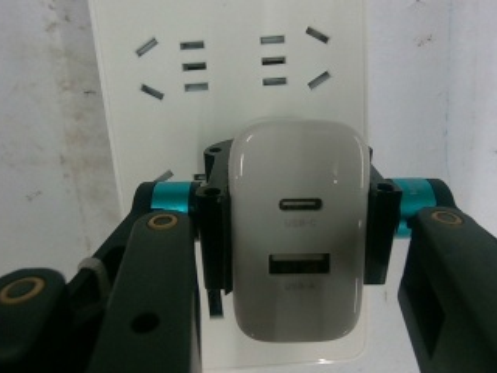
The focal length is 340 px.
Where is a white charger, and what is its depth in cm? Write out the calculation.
Location: (300, 159)
Edges: (298, 120), (298, 341)
Size in pixels = 341 − 120 = 221 px
Actual size ≈ 5.9 cm
Depth = focal length × actual size / size in pixels = 340 × 5.9 / 221 = 9.1 cm
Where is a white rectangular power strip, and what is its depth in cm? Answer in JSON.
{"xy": [213, 64], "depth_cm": 10.7}
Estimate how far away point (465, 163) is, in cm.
14.3
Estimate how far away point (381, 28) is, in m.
0.13
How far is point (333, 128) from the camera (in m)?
0.08
